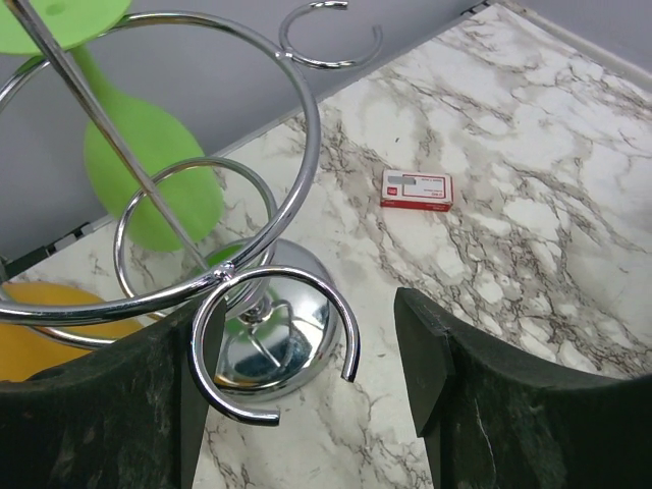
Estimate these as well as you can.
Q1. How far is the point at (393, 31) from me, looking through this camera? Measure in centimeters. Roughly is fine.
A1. Around 54 centimeters

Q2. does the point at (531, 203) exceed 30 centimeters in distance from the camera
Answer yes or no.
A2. Yes

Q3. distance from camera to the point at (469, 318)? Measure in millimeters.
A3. Around 353 millimeters

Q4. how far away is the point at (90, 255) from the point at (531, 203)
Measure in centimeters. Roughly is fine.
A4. Around 45 centimeters

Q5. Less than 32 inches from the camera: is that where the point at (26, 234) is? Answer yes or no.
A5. Yes

